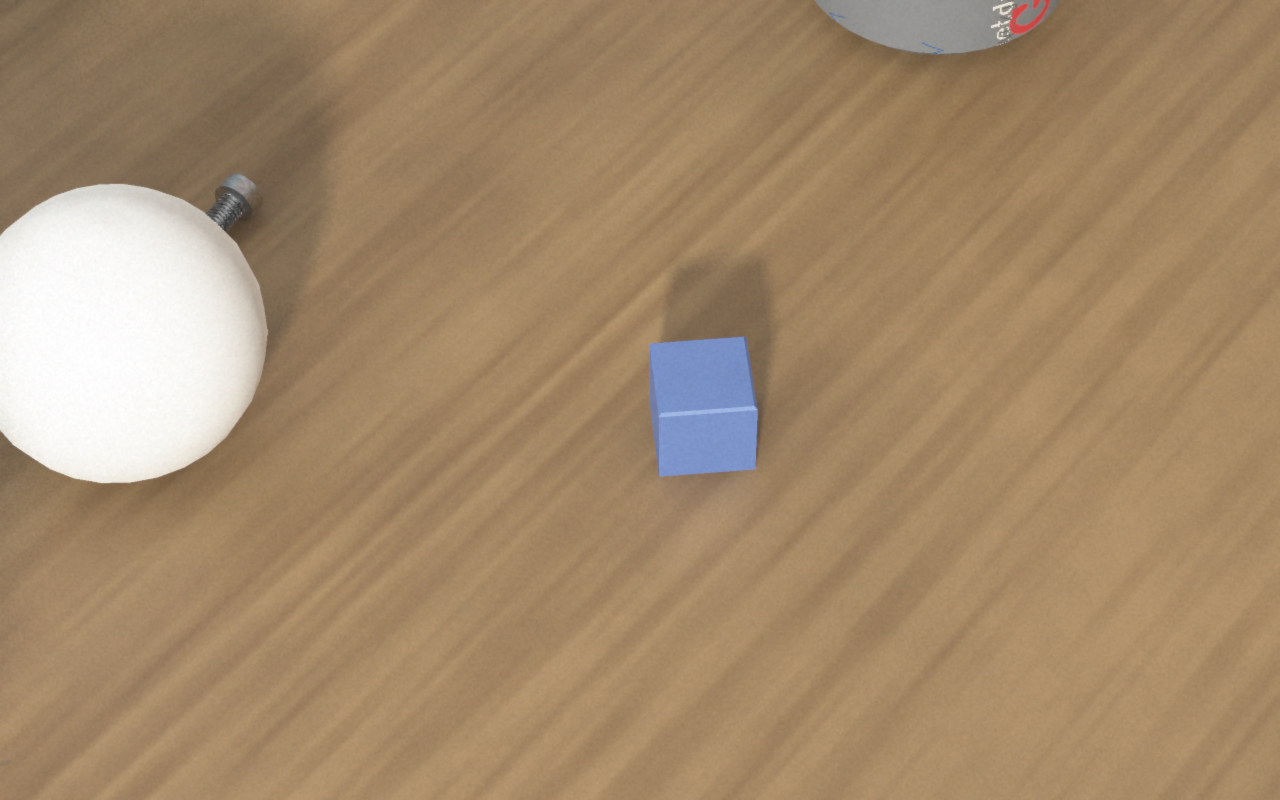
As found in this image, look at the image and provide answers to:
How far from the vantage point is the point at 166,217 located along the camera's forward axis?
1.837 feet

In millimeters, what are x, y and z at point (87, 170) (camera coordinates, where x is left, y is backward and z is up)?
(118, -644, 49)

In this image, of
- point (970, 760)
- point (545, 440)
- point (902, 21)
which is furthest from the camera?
point (902, 21)

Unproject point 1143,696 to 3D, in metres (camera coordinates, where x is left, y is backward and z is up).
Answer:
(-0.092, -0.553, -0.054)

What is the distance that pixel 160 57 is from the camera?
0.666m

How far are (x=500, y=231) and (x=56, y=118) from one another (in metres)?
0.103

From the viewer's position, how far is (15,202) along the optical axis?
2.091ft

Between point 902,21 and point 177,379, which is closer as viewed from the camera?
point 177,379

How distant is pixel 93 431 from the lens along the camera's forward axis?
1.814ft

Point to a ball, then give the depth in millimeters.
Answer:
(124, 333), 547 millimeters

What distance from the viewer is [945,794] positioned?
21.24 inches

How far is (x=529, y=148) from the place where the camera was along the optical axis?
64.7cm

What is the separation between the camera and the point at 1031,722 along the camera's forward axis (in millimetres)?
550

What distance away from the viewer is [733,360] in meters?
0.582

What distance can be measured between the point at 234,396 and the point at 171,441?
0.048ft

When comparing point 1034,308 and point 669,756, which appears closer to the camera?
point 669,756

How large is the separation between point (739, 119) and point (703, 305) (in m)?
0.055

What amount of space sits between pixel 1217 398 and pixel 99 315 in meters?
0.219
